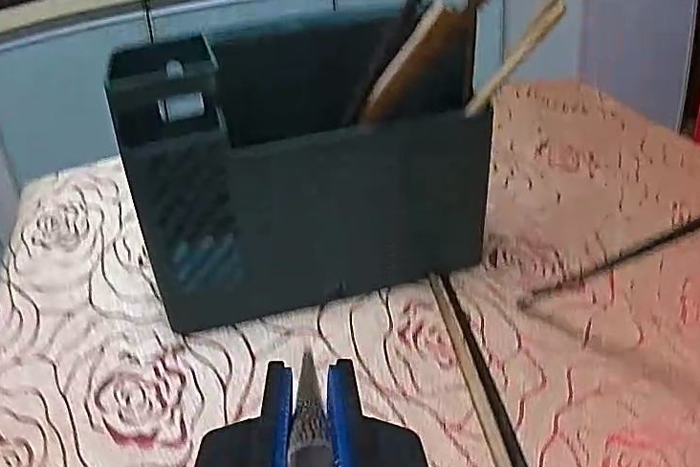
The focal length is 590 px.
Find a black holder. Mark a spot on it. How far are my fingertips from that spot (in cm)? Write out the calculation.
Where the fingertips would meet: at (299, 391), depth ≈ 13.1 cm
Black holder: at (267, 209), depth ≈ 31.8 cm
Ahead = object depth − fingertip depth = 31.8 − 13.1 = 18.7 cm
Right of the fingertips ≈ -1.8 cm
Down from the fingertips ≈ -5.0 cm
Straight-line distance = √(ahead² + right² + down²) = √(18.7² + (-1.8)² + (-5.0)²) = 19.4 cm
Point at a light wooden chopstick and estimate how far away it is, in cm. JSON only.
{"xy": [543, 27], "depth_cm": 28.3}
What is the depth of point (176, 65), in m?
0.33
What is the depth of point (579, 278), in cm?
35.8
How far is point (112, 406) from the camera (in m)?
0.31
